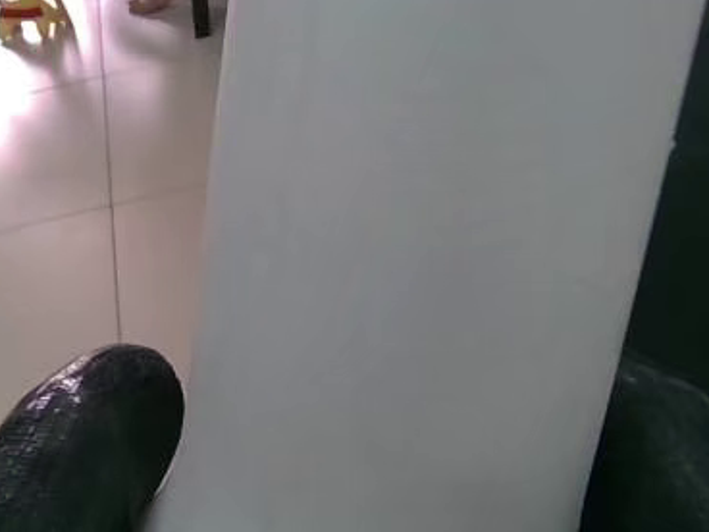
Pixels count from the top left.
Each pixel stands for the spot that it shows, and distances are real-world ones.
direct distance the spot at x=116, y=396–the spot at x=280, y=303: 2 cm
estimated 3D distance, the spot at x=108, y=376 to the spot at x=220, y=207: 2 cm
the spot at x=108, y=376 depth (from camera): 8 cm
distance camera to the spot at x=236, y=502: 6 cm
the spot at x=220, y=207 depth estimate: 7 cm
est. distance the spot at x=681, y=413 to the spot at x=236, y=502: 4 cm
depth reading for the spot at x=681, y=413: 7 cm
